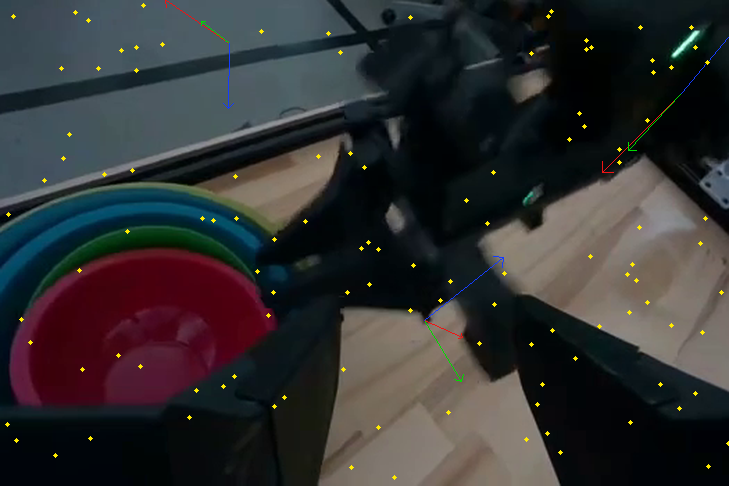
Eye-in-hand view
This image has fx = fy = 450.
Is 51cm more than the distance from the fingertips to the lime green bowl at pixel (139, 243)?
Yes

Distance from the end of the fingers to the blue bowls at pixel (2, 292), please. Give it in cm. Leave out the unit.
22.2

